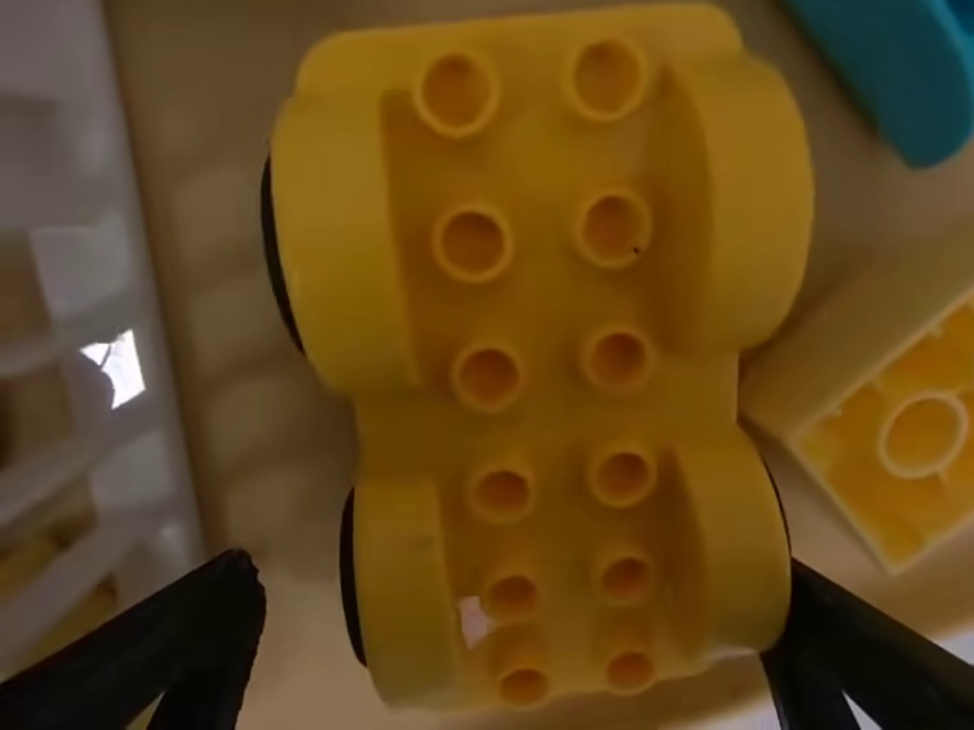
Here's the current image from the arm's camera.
(1) Where does the yellow block at x=853, y=385 sit laterally compared with the fingertips?
(A) right: 1.9 inches
(B) left: 1.9 inches
Solution: A
(2) How far is the yellow block at x=853, y=385 from where the picture was taken?
(A) 3.2 inches
(B) 1.9 inches
Solution: A
